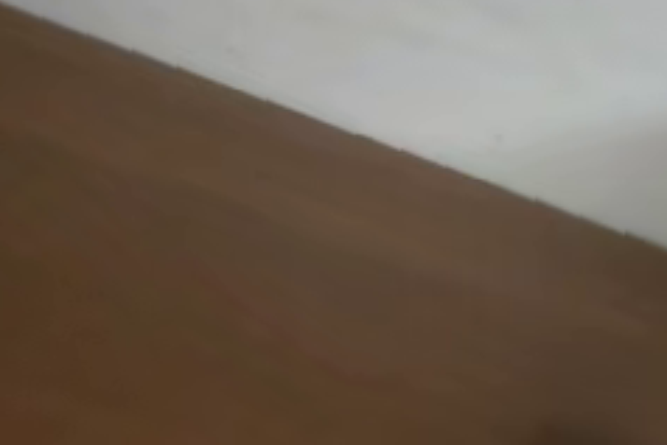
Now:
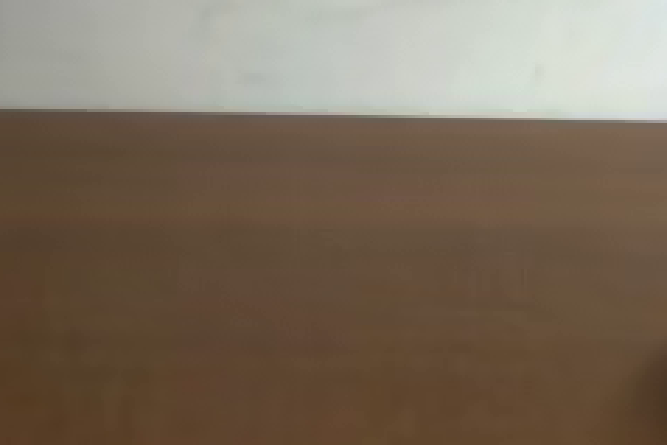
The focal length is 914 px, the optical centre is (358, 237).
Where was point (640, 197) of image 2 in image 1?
[553, 284]
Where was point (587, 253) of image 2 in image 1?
[494, 321]
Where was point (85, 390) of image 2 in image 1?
out of view
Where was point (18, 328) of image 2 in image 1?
out of view
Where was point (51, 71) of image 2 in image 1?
out of view
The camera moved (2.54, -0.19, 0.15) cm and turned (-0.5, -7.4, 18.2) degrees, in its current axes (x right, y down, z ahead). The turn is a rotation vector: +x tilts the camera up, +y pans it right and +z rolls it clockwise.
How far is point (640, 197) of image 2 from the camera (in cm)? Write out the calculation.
Same point in image 1: (553, 284)
Lens distortion: small
Corrected for the turn = (553, 284) rotated by (0.5, 7.4, -18.2) degrees = (683, 193)
Shift in x = 683 − 640 = 43 px
Pixels from centre = 683 − 358 = 325 px
Depth = (focal length × move right − pixels from centre × move ahead) ÷ shift = (914 × 2.54 − 325 × 0.15) ÷ 43 = (2321.56 − 48.75) ÷ 43 = 2272.81 ÷ 43 = 52.9 cm
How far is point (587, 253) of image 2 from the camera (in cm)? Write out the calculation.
Same point in image 1: (494, 321)
Lens distortion: small
Corrected for the turn = (494, 321) rotated by (0.5, 7.4, -18.2) degrees = (635, 248)
Shift in x = 635 − 587 = 48 px
Pixels from centre = 635 − 358 = 277 px
Depth = (focal length × move right − pixels from centre × move ahead) ÷ shift = (914 × 2.54 − 277 × 0.15) ÷ 48 = (2321.56 − 41.55) ÷ 48 = 2280.01 ÷ 48 = 47.5 cm
